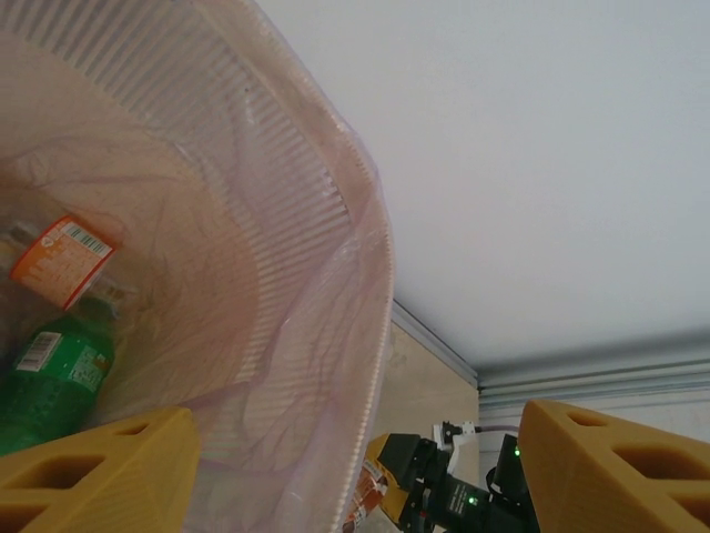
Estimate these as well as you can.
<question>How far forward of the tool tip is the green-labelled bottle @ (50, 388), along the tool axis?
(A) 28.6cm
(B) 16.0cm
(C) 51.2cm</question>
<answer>B</answer>
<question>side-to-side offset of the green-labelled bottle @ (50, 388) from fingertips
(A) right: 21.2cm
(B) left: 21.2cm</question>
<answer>B</answer>
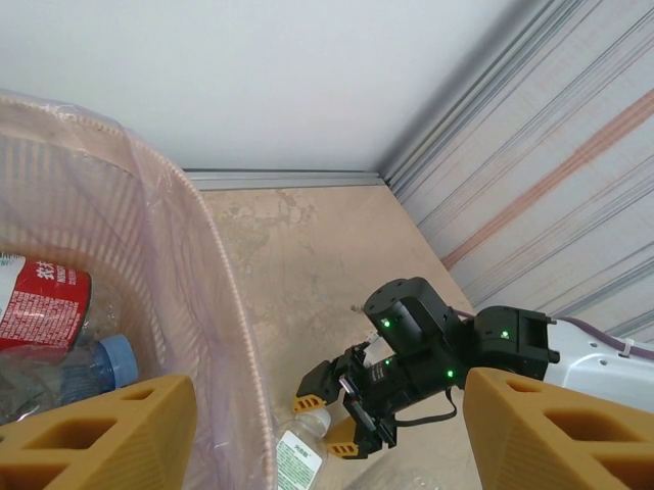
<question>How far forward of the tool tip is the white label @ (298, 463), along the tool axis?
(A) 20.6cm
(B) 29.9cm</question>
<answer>A</answer>
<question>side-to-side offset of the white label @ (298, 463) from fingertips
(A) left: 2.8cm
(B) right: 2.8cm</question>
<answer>A</answer>
